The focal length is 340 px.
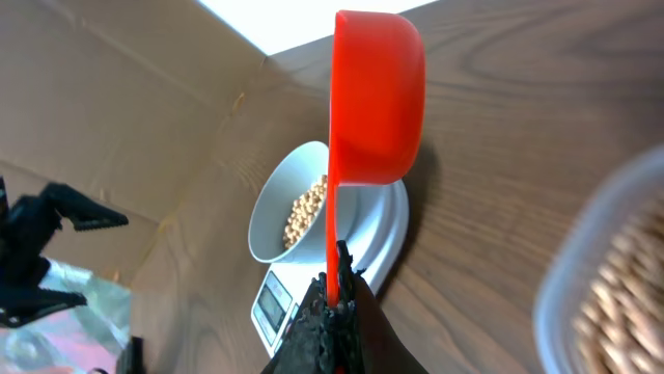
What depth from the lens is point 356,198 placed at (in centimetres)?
29.1

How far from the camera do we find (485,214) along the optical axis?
0.25 meters

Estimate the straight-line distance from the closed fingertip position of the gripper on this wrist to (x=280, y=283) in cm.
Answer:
28.4

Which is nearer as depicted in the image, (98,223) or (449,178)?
(449,178)

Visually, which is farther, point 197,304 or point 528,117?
point 197,304

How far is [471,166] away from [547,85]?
0.08 meters

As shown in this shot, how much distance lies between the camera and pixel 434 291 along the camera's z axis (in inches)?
9.81

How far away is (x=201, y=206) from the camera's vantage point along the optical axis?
2.658 ft

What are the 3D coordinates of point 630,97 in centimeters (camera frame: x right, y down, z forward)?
(19.1, -5.6, 21.1)

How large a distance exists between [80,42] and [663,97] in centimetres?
106.3

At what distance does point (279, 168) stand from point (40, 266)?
0.28 m

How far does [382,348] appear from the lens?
0.200 ft

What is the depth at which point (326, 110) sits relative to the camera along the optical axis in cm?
53.3

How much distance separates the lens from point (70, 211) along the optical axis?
0.38 meters

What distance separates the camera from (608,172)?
0.656ft

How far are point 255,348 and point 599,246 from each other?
1.159ft

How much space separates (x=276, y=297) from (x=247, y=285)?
0.388 feet

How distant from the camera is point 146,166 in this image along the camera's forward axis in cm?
96.2

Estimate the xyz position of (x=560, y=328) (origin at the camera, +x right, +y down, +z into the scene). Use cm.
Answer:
(8.7, 5.4, 12.5)

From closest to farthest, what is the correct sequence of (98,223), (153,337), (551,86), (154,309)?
(551,86)
(98,223)
(153,337)
(154,309)

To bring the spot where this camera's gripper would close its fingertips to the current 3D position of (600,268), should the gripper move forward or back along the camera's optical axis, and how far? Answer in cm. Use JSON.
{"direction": "forward", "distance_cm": 3.5}

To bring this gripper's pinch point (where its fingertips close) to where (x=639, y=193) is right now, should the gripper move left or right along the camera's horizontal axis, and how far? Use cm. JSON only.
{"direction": "right", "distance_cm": 11.9}

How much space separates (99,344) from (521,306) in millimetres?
1216

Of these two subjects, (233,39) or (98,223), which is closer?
(98,223)

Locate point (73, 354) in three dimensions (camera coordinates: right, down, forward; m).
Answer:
(-0.758, 0.502, 0.989)

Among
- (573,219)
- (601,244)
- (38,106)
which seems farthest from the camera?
(38,106)

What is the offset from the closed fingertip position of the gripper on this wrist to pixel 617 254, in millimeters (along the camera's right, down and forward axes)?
(113, -8, 35)
